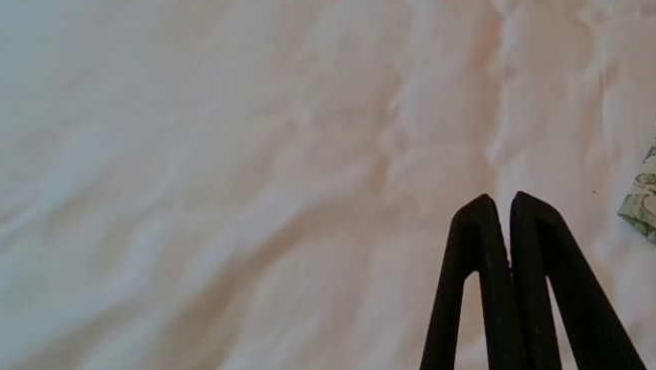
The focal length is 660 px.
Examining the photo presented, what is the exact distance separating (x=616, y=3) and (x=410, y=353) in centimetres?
31.0

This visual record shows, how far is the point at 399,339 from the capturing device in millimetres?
309

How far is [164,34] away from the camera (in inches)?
18.04

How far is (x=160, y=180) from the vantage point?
38.1 centimetres

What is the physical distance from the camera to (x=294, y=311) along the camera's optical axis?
1.060 ft

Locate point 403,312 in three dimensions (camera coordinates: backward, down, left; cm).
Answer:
(-31.8, 6.3, -3.8)

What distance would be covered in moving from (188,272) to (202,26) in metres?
0.19

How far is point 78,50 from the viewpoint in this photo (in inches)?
17.83

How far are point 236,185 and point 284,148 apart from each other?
0.119ft

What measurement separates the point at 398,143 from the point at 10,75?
24.0 centimetres

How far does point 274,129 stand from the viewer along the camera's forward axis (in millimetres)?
400

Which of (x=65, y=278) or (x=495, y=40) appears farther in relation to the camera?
(x=495, y=40)

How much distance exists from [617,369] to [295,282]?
25.7 centimetres

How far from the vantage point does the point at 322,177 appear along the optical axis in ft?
1.23

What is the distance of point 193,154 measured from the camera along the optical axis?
391 millimetres

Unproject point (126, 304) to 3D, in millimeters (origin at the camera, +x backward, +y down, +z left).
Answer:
(-334, 59, 96)

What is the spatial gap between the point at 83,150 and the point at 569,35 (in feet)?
1.03

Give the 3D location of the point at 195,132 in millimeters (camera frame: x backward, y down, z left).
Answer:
(-402, -29, 74)

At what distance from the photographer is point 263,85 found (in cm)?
42.4
